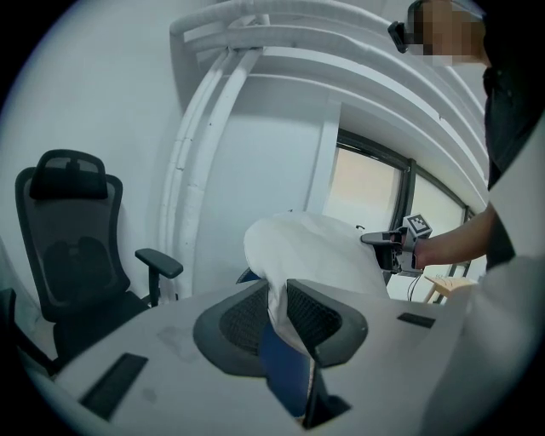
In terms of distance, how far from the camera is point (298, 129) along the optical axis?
0.683m

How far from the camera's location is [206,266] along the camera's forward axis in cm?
79.1

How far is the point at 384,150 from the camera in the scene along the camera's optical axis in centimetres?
87.5

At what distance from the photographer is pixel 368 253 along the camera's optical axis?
0.274 m

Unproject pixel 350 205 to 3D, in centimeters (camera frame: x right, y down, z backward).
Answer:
(65.5, -9.2, -101.2)

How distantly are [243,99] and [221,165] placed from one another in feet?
1.640

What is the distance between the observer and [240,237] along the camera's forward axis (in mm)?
756

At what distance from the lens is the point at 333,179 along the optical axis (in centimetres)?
100.9

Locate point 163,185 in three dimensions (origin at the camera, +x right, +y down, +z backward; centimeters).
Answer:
(-57.1, -16.1, -53.3)

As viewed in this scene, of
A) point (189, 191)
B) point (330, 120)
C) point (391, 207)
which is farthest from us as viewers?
point (391, 207)

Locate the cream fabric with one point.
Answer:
(282, 310)

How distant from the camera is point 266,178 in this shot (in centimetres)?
71.9

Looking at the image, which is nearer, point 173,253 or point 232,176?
point 173,253

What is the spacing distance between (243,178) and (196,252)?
0.592 meters

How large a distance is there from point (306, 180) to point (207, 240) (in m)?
0.716

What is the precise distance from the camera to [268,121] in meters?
0.689

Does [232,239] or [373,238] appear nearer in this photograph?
[373,238]

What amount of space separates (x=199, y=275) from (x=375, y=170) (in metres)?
1.682
